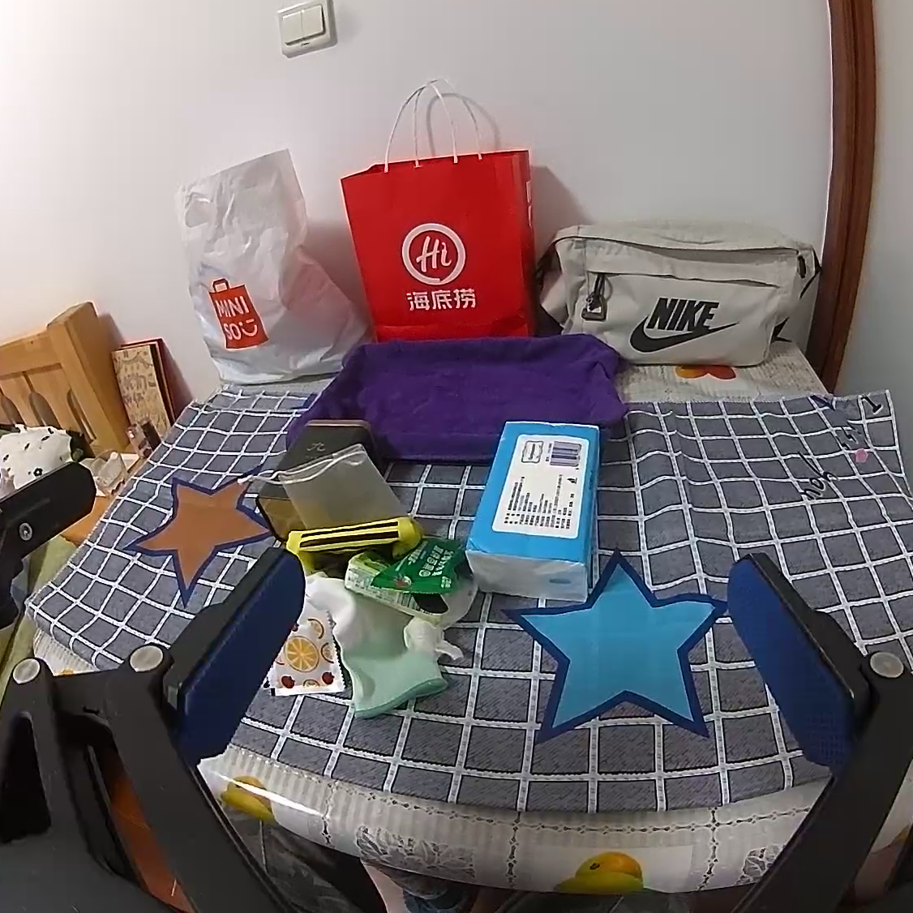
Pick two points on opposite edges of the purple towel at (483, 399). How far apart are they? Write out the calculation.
Actual span ≈ 35.5 cm
Endpoints: (310, 405), (617, 395)
Apparent span = sqrt((617 - 310)^2 + (405 - 395)^2) = 307 px
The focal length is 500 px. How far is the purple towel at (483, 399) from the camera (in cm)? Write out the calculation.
Distance from the camera = focal length * actual span / apparent span = 500 * 35.5 / 307 = 57.8 cm
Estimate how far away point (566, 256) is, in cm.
62.8
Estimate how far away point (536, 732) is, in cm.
28.4
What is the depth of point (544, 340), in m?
0.652
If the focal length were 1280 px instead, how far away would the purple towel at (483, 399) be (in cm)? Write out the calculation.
Distance from the camera = focal length * actual span / apparent span = 1280 * 35.5 / 307 = 148.0 cm
